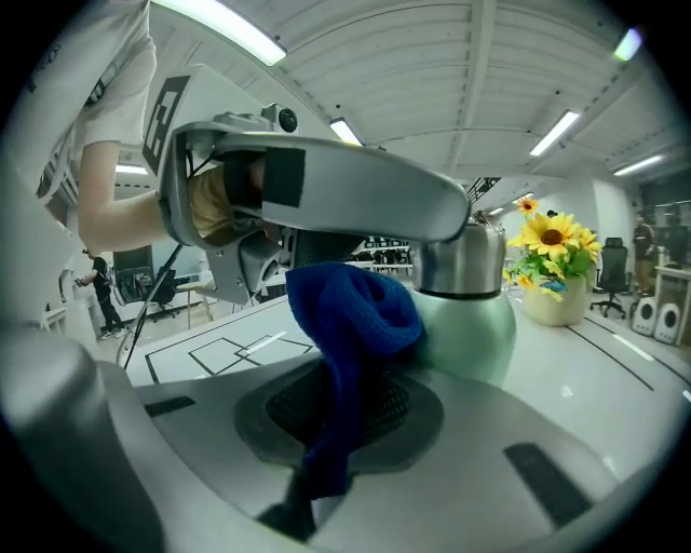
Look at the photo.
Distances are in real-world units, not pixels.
What's the as-the-crow-flies distance from the spot at pixel [242, 273] to the spot at pixel [219, 244]? A rough figure will do.
1 in

What's the as-the-crow-flies distance from the spot at pixel [249, 345] to the spot at pixel [270, 310]?
(A) 10 in
(B) 7 in
(C) 14 in
(B)

What's the as-the-crow-flies distance from the spot at pixel [406, 154] to the spot at pixel [335, 127]?
(A) 50 in
(B) 72 in
(B)

Which has the larger depth value, the spot at pixel [242, 273] or the spot at pixel [270, 310]?
(A) the spot at pixel [242, 273]
(B) the spot at pixel [270, 310]
(B)

